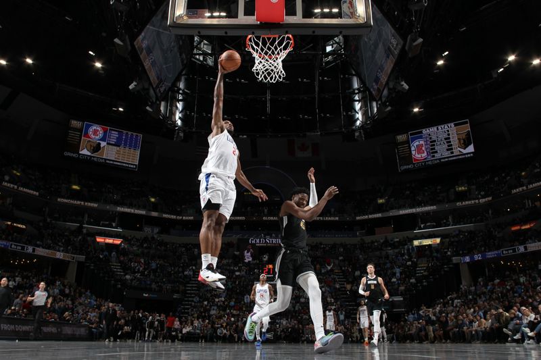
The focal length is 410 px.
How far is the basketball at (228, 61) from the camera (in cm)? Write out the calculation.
Endpoints: (230, 49), (230, 72)
True size ≈ 30.8 cm
Apparent size = 72 − 49 = 23 px
Depth = focal length × true size / apparent size = 410 × 30.8 / 23 = 549.0 cm
